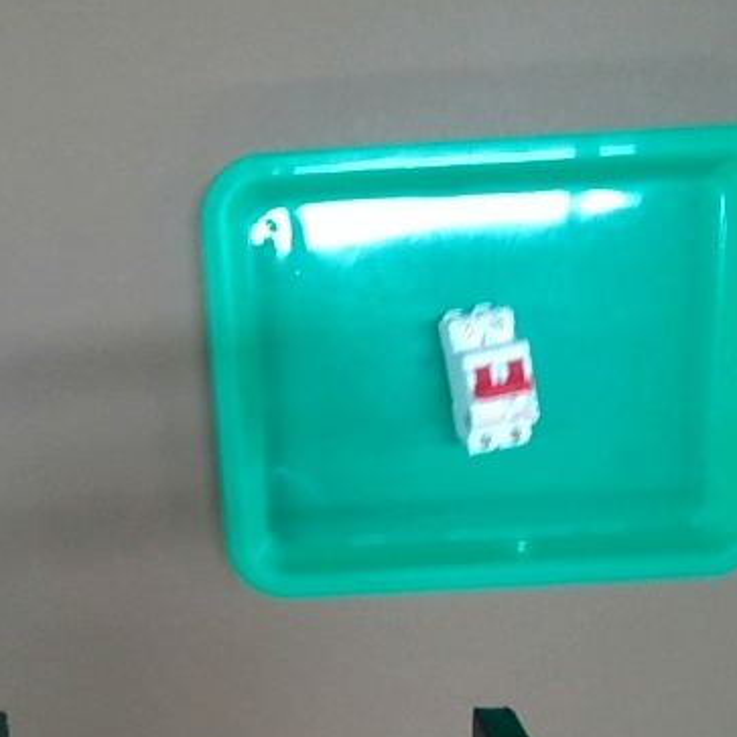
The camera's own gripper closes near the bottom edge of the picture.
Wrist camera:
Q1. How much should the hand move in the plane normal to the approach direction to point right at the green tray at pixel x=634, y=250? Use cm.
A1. 21.8 cm right, 13.5 cm up

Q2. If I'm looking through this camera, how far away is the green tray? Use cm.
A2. approx. 46.8 cm

